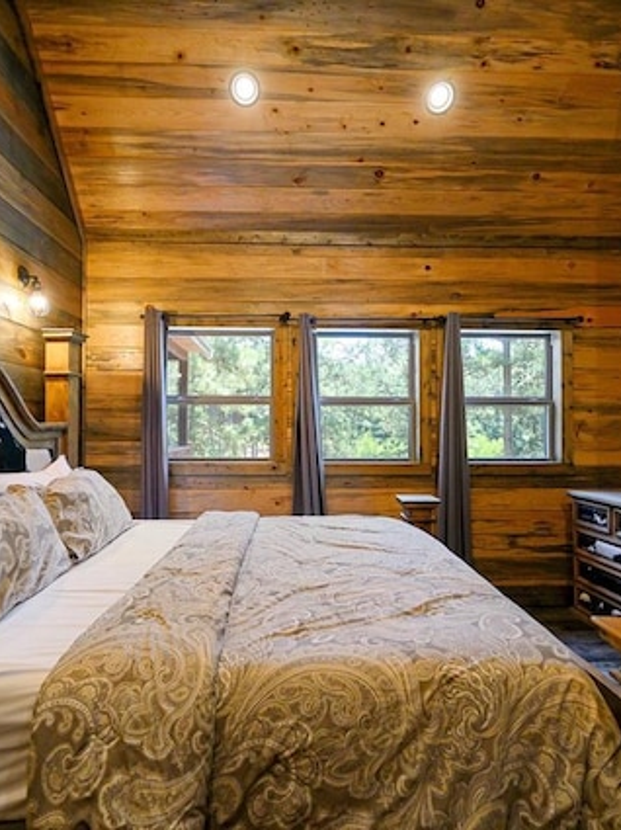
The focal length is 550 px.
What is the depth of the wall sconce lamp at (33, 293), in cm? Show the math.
Edge pixels: (22, 265), (44, 316)
Real size ≈ 31.3 cm
Apparent size = √((44 − 22)² + (316 − 265)²) = 56 px
Depth = focal length × real size ÷ apparent size = 550 × 31.3 ÷ 56 = 307.4 cm
